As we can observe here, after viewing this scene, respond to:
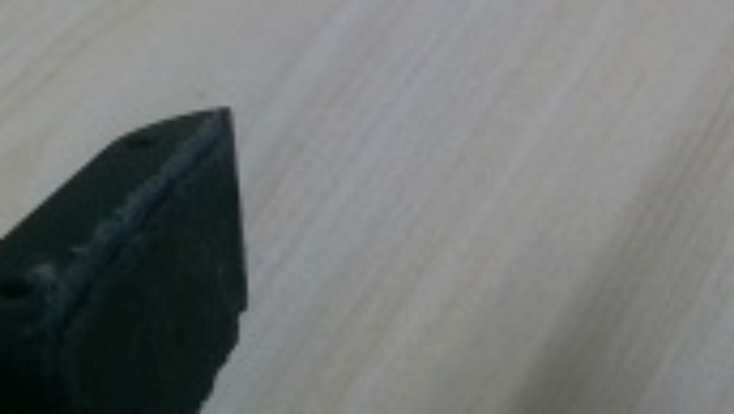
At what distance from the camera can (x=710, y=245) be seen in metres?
0.158

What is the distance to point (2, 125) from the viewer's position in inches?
6.89

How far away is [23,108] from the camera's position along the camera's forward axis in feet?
0.577

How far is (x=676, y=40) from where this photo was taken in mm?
172

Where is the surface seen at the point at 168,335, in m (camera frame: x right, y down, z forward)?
(-0.016, 0.011, 0.084)

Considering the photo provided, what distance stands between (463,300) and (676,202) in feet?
0.139

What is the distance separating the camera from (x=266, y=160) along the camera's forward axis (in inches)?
6.67

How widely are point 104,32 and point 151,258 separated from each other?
0.112m

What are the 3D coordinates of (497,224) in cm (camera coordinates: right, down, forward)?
(2.3, 0.3, 16.2)

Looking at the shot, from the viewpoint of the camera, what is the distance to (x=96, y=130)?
0.569 ft

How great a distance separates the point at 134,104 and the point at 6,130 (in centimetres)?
2.2

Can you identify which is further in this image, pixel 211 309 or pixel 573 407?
pixel 573 407

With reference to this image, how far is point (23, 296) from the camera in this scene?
0.070m

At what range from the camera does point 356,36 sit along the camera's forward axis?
0.580 feet

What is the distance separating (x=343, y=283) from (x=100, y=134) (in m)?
0.052

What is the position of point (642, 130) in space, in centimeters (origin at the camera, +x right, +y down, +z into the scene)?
(5.1, -1.4, 16.6)

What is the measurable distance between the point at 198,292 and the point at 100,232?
16 mm

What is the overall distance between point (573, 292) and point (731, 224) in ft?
0.104

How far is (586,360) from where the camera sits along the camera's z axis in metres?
0.153

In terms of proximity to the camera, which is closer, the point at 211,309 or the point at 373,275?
the point at 211,309
